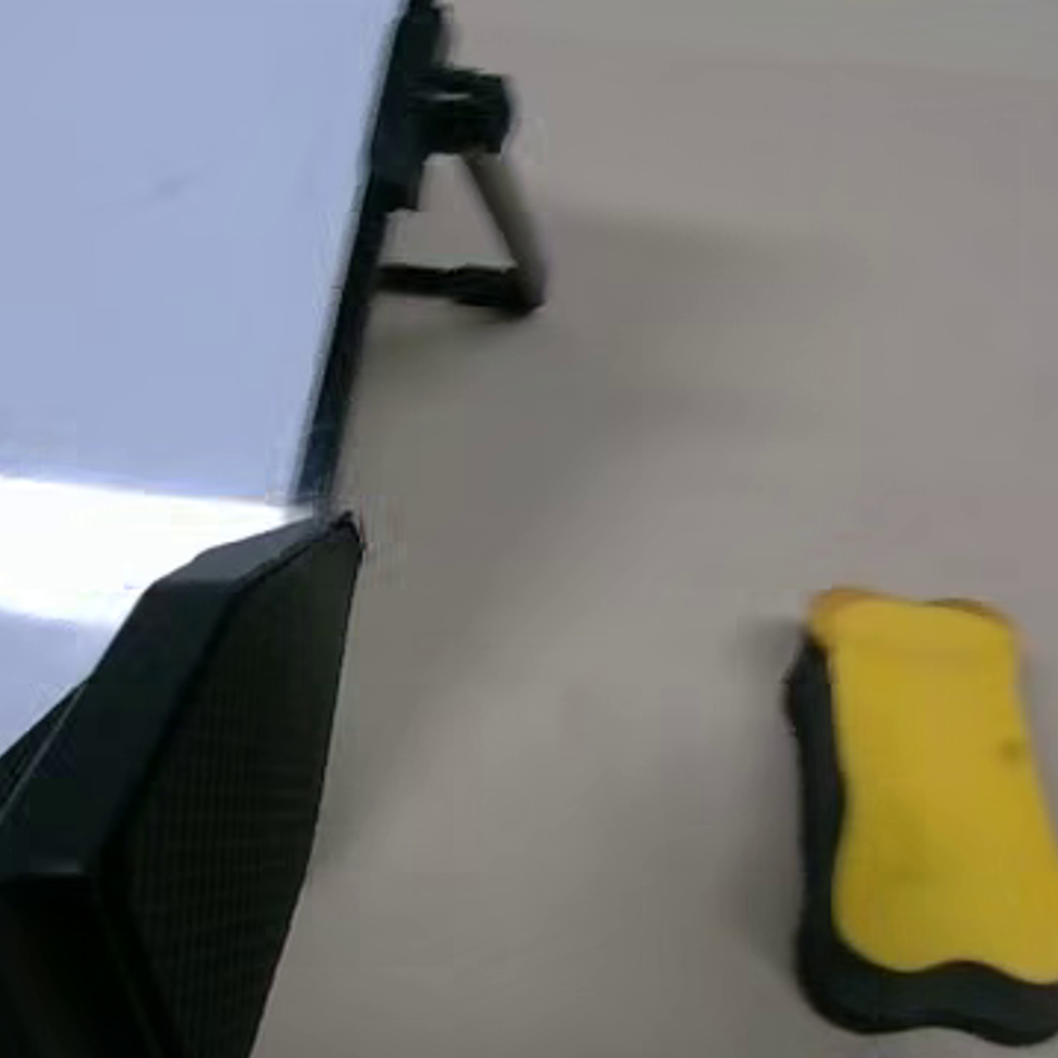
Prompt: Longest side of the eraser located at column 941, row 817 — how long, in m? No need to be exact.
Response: 0.08 metres

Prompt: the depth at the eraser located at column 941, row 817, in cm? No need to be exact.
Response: 20 centimetres

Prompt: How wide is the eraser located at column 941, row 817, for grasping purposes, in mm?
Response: 43 millimetres

